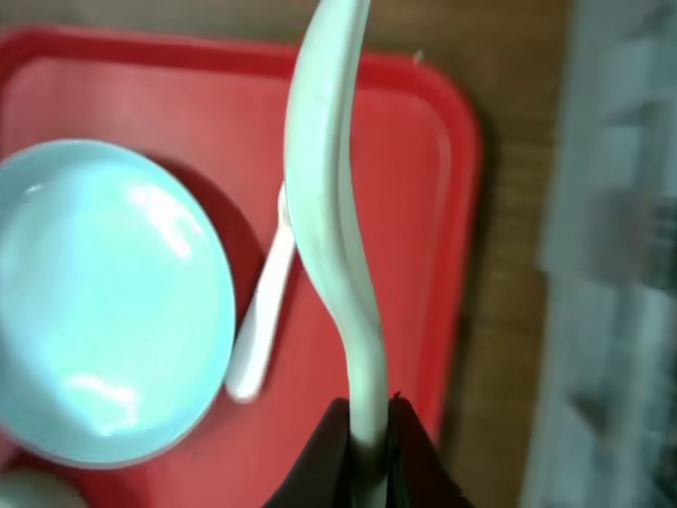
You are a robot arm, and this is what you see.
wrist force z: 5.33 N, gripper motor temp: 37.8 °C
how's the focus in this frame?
soft, background quite blurry

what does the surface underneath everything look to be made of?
It looks like brown wood.

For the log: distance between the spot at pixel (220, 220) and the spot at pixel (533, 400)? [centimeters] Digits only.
20.2

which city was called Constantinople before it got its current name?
Istanbul

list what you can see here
A red tray, a light blue round dish, a small white utensil, a pale green curved utensil in dark gripper fingers, and a clear container on the right.

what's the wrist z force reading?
5.33 N

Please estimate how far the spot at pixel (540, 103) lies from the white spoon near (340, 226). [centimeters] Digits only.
20.1

